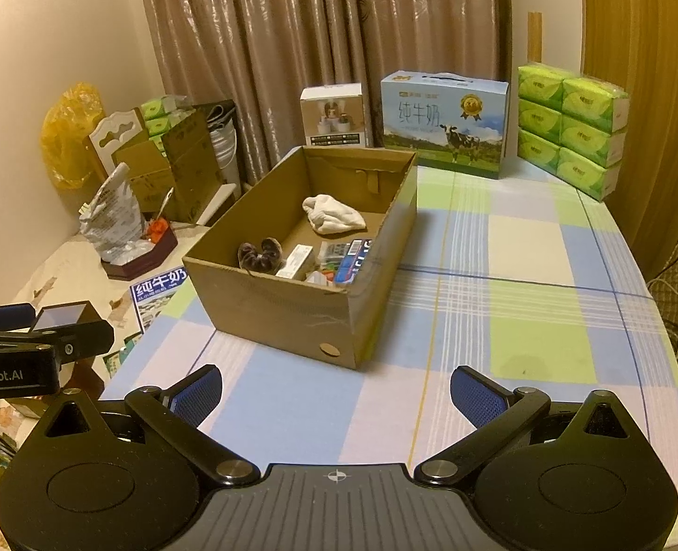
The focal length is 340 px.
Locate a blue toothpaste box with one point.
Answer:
(356, 261)

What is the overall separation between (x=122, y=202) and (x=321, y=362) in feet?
3.537

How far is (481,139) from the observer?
0.663 meters

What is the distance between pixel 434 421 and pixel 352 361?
0.115 m

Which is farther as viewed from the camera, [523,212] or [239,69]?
[239,69]

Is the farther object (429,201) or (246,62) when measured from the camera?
(246,62)

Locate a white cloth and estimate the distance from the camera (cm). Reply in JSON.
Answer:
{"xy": [333, 214], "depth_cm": 58.5}

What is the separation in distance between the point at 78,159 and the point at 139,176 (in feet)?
1.302

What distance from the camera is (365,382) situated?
389 mm

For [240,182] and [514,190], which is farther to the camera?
[240,182]

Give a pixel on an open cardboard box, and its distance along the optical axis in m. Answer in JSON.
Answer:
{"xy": [291, 317], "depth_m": 0.374}

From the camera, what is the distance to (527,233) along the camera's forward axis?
1.834 feet

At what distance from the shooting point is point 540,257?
1.682 ft

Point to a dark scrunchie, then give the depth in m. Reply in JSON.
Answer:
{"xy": [260, 256], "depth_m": 0.479}

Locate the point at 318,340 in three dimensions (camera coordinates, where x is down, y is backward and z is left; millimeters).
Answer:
(73, -385, 22)

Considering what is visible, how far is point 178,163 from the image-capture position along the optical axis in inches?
47.52

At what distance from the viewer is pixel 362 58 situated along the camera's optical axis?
54.62 inches

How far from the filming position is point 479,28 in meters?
1.172

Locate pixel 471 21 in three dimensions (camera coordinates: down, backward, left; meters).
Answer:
(-1.127, -1.166, -0.585)

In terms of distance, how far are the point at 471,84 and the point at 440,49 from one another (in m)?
0.905

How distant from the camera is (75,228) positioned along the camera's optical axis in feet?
4.618
